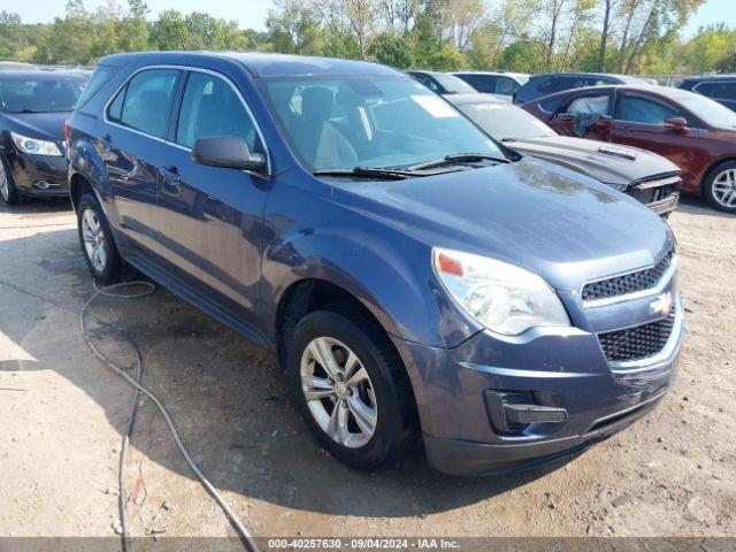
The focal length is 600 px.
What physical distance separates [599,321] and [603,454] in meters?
1.01

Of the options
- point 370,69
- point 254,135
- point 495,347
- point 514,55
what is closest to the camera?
point 495,347

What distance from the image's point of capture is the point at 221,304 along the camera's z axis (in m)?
3.53

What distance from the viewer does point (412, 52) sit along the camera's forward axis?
37.3 metres

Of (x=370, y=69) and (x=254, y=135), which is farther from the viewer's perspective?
(x=370, y=69)

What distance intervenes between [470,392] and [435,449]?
32 centimetres

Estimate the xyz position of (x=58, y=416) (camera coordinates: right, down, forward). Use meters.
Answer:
(-1.68, 0.76, 3.25)

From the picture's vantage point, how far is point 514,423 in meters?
2.30

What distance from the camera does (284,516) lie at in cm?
256

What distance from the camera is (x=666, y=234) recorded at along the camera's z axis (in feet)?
9.67

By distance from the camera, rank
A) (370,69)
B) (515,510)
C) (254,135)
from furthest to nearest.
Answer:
(370,69)
(254,135)
(515,510)

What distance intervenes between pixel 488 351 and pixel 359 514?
3.15ft

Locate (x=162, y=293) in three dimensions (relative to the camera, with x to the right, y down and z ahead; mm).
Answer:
(-1696, 147, 4953)

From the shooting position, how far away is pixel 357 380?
265 centimetres

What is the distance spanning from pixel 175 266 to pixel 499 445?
2.46 m

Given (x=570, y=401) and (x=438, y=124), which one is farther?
(x=438, y=124)

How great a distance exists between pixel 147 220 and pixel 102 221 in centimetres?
98

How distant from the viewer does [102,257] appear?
496 cm

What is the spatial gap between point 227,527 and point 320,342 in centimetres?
87

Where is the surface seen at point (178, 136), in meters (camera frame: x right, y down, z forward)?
(-1.17, -0.87, 3.72)

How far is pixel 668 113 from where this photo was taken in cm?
856

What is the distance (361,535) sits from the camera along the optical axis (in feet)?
8.11

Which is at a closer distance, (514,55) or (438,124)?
(438,124)
